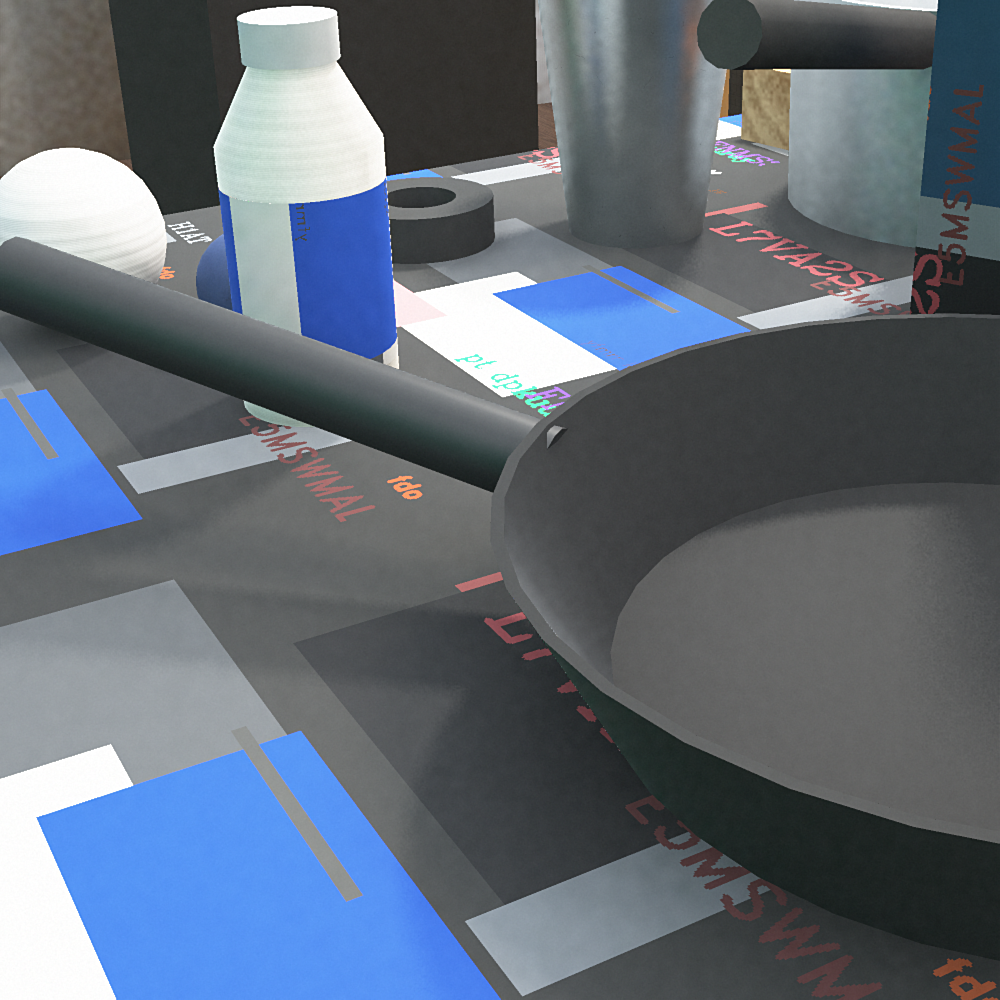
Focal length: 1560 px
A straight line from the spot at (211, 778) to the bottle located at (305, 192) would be 20.0 cm long.
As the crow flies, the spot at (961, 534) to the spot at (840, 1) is 29.7 cm.
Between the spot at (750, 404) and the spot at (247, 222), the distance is 16.3 cm.
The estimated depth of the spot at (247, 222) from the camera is 47.7 cm.
